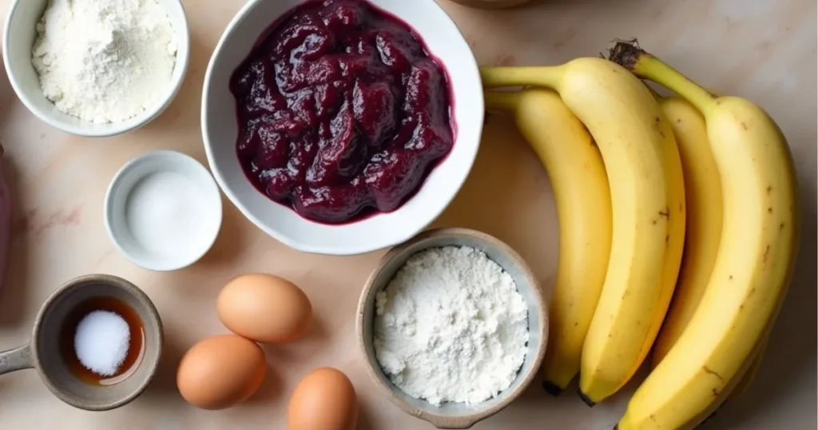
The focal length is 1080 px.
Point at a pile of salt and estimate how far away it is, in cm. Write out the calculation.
Pixel: (102, 341)
Endpoints: (101, 375), (102, 310)
Size in the image = √((102 - 101)² + (375 - 310)²) = 65 px
True size ≈ 3.9 cm
Distance from the camera = focal length · true size / size in the image = 1080 · 3.9 / 65 = 64.8 cm
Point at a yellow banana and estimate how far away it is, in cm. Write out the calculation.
Pixel: (631, 208)
Endpoints: (604, 61), (636, 370)
Size in the image = √((636 - 604)² + (370 - 61)²) = 311 px
True size ≈ 17.4 cm
Distance from the camera = focal length · true size / size in the image = 1080 · 17.4 / 311 = 60.4 cm
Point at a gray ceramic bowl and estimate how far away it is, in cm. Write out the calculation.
Pixel: (522, 286)
Endpoints: (452, 427), (458, 228)
Size in the image = √((458 - 452)² + (427 - 228)²) = 199 px
True size ≈ 11.4 cm
Distance from the camera = focal length · true size / size in the image = 1080 · 11.4 / 199 = 61.9 cm
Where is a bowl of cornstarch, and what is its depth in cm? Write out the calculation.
Pixel: (451, 327)
Endpoints: (448, 228), (456, 427)
Size in the image = √((456 - 448)² + (427 - 228)²) = 199 px
True size ≈ 11.6 cm
Distance from the camera = focal length · true size / size in the image = 1080 · 11.6 / 199 = 63.0 cm
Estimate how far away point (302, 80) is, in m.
0.609
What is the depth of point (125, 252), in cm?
64.9
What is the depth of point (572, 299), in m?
0.640
